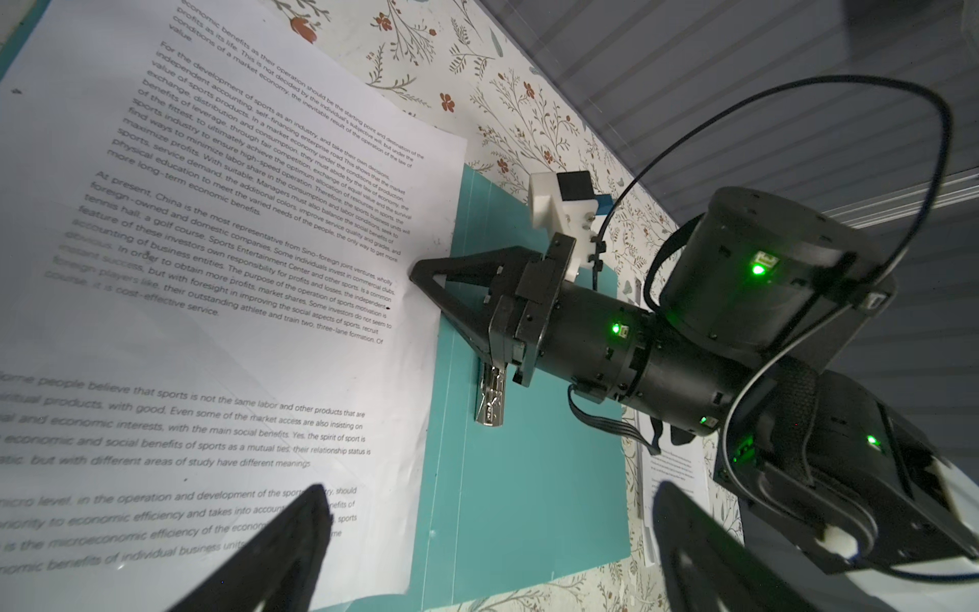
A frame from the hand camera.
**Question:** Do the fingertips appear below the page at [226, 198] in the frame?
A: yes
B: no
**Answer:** A

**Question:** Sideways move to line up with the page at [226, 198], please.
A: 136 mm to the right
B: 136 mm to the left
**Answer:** B

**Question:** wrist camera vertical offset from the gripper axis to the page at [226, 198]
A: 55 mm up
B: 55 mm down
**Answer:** A

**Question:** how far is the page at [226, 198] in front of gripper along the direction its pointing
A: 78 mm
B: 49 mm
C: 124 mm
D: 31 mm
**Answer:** C

